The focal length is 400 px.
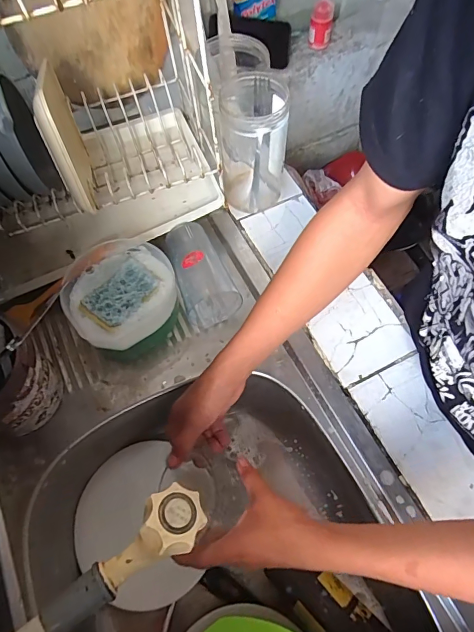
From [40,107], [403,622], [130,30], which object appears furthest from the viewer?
[130,30]

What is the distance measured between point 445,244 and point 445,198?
47 millimetres

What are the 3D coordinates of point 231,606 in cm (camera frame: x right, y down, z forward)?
(-0.7, 35.4, 48.1)

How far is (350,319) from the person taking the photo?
54.7 cm

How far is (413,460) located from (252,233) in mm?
378

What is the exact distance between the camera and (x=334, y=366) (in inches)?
20.35

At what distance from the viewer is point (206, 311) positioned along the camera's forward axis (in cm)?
55.5

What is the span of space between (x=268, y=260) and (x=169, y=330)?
0.579 feet

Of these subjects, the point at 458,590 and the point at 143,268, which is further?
the point at 143,268

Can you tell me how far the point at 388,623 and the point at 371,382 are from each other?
288mm

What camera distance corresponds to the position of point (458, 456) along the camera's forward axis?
1.540ft

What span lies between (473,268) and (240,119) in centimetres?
31.9

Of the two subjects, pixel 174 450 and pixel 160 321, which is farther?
pixel 160 321

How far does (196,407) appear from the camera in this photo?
43.8cm

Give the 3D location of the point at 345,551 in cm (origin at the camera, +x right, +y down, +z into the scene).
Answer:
(9.7, 21.0, 35.6)

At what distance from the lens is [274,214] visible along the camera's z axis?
0.63 m

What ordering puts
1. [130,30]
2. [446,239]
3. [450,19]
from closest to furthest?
[450,19] → [446,239] → [130,30]

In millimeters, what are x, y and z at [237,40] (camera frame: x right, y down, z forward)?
(0, -405, 592)

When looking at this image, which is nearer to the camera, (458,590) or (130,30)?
(458,590)

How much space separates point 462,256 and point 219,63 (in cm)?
53.0

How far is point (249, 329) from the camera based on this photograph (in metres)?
0.44

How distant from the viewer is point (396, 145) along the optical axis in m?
0.29

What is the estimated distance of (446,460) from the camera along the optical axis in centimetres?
46.8
